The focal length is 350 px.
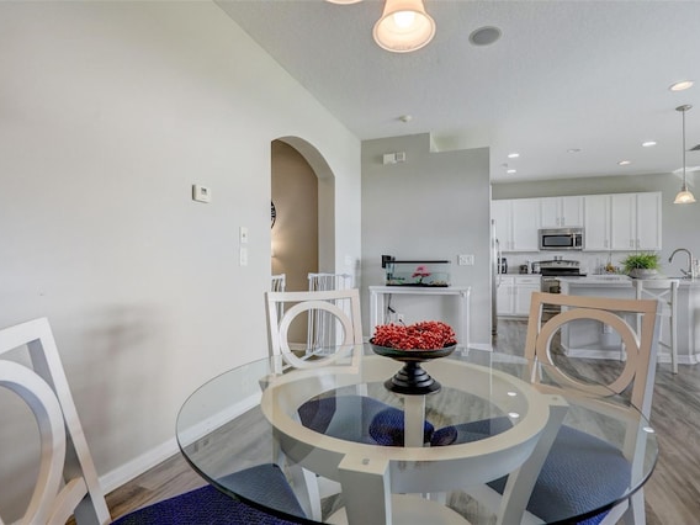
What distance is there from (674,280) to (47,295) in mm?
4833

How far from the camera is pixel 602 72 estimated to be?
2.86 meters

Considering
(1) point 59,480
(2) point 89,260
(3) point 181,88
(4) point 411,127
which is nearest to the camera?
(1) point 59,480

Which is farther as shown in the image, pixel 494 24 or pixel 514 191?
pixel 514 191

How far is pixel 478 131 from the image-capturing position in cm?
426

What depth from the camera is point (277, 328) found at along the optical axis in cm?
177

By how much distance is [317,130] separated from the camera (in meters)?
3.52

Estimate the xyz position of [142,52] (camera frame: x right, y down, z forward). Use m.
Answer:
(-1.04, -1.06, 1.80)

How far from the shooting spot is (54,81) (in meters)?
1.44

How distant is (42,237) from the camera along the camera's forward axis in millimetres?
1404

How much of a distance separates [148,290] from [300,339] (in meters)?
2.67

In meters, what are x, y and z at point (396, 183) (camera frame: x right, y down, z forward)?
(0.61, -1.04, 4.55)

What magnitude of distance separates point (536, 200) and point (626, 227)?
5.15 feet

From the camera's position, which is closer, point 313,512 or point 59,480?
point 59,480

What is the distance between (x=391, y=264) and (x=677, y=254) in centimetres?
557

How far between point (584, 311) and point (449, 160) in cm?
324

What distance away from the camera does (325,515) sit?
4.00 ft

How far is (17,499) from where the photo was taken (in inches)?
51.8

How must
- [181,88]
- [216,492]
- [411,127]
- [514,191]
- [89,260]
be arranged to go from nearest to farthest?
[216,492] → [89,260] → [181,88] → [411,127] → [514,191]

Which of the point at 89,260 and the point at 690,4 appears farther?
the point at 690,4

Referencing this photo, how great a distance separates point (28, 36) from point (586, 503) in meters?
2.31

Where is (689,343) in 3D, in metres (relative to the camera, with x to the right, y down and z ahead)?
(3.53, 0.84, 3.53)

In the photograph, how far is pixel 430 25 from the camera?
1.47m
